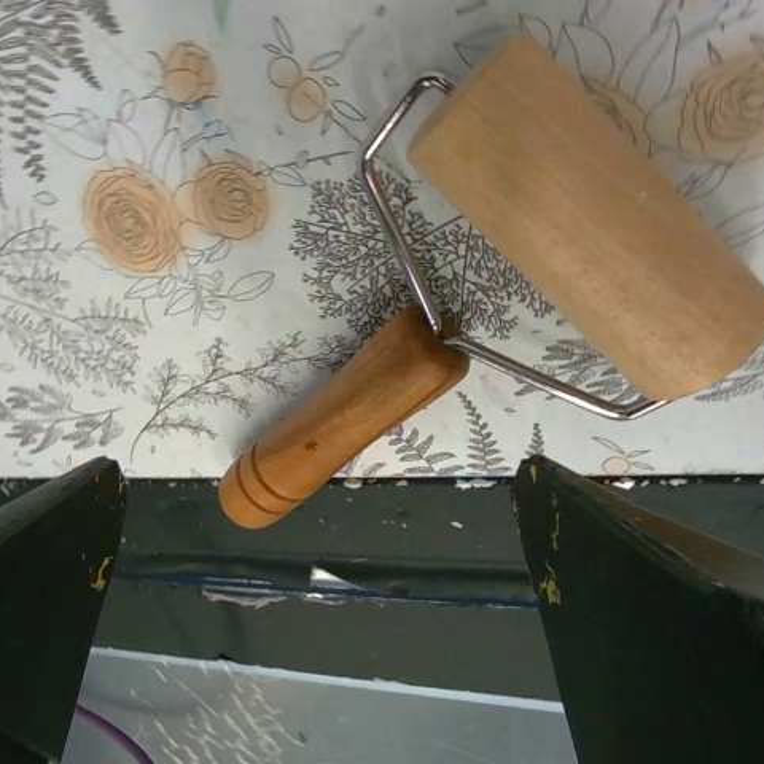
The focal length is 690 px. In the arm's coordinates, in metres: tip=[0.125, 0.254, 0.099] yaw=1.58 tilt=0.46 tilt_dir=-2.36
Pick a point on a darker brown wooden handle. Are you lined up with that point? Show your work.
Darker brown wooden handle: at (403, 370)
Spot straight below the gripper: (402, 328)
Offset right in the image ≈ 0.002 m
Offset up in the image ≈ -0.010 m
Image right, in the arm's axes = (cos(yaw), sin(yaw)) = (cos(1.58), sin(1.58)) = (-0.009, 1.000)
Image up, in the arm's axes = (-sin(yaw), cos(yaw)) = (-1.000, -0.009)
Move = offset right × image right + offset up × image up = 0.002 × (-0.009, 1.000) + (-0.010) × (-1.000, -0.009) = (0.010, 0.002) m
New position = tip + move = (0.125, 0.254) + (0.010, 0.002) = (0.135, 0.256) m
Distance to move = √(0.010² + 0.002²) = 0.010 m
Lined up (within 0.02 m)? 0.010 < 0.02, so yes
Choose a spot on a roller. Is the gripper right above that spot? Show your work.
Roller: at (521, 150)
Spot straight below the gripper: (402, 328)
Offset right in the image ≈ 0.029 m
Offset up in the image ≈ 0.058 m
Image right, in the arm's axes = (cos(yaw), sin(yaw)) = (cos(1.58), sin(1.58)) = (-0.009, 1.000)
Image up, in the arm's axes = (-sin(yaw), cos(yaw)) = (-1.000, -0.009)
Move = offset right × image right + offset up × image up = 0.029 × (-0.009, 1.000) + 0.058 × (-1.000, -0.009) = (-0.058, 0.028) m
New position = tip + move = (0.125, 0.254) + (-0.058, 0.028) = (0.067, 0.282) m
Distance to move = √((-0.058)² + 0.028²) = 0.064 m
Lined up (within 0.02 m)? 0.064 ≥ 0.02, so no
